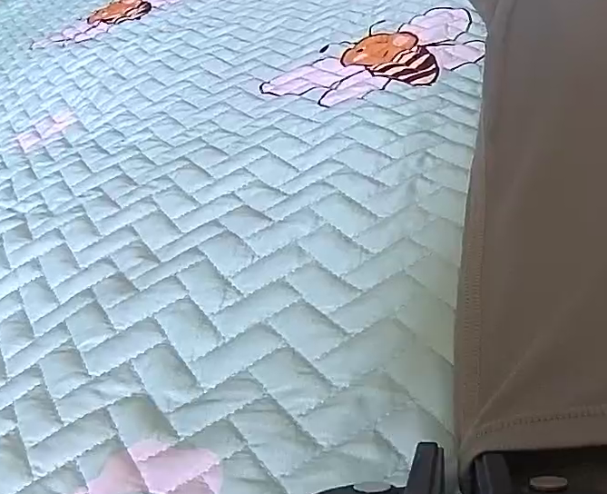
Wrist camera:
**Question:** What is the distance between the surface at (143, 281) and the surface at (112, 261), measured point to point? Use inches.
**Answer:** Looks like 1.1 inches.

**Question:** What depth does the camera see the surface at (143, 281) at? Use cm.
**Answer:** Roughly 26.2 centimetres from the viewpoint.

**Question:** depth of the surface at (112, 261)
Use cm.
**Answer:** Roughly 28.2 centimetres.

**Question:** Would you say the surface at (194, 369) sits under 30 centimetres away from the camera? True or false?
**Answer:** true

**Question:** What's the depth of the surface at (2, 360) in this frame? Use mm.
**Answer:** The camera is 245 millimetres from the surface at (2, 360).

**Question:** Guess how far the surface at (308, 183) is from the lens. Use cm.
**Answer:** Estimated at 29.3 centimetres.

